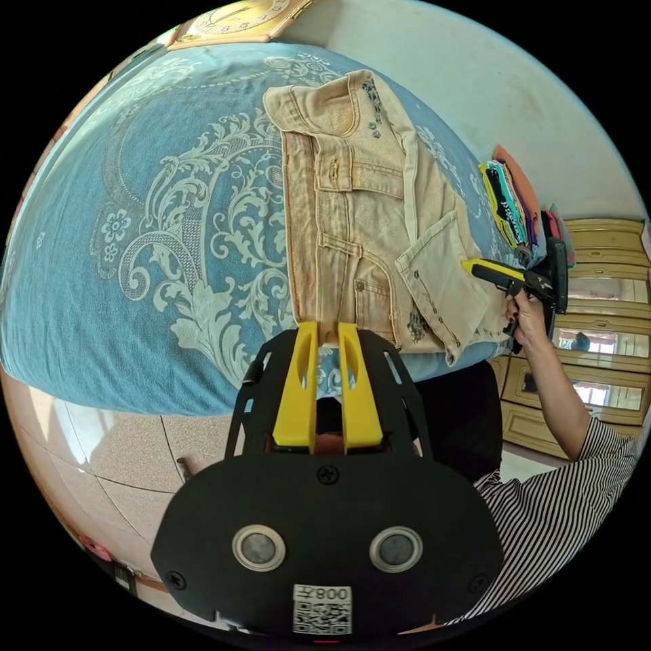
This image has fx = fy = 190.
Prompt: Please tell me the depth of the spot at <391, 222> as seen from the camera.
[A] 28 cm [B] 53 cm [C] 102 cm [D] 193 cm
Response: A

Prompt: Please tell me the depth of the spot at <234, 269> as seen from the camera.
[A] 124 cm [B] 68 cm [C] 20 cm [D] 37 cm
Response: C

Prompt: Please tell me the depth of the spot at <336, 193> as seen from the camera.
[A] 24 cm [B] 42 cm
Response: A

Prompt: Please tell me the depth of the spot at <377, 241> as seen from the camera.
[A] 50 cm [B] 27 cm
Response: B

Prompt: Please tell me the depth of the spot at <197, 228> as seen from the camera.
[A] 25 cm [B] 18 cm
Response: B

